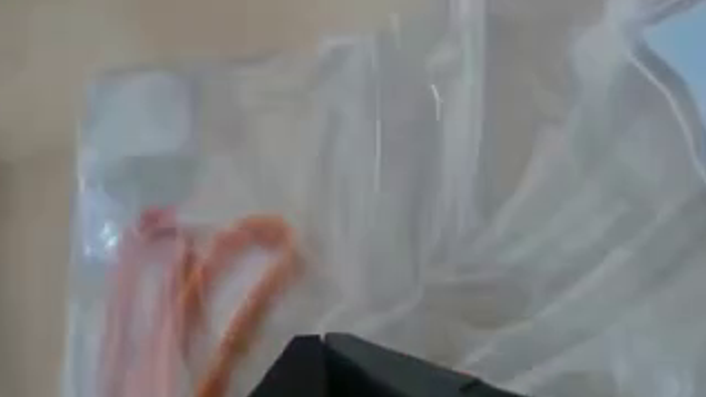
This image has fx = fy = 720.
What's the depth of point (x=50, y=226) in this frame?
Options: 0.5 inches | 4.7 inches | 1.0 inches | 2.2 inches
4.7 inches
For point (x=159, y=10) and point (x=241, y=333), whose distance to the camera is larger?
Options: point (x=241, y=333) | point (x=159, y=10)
point (x=159, y=10)
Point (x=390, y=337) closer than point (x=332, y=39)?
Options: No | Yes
Yes
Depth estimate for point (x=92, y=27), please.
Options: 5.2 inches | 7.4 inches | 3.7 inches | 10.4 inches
5.2 inches
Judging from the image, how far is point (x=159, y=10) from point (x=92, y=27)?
0.5 inches.
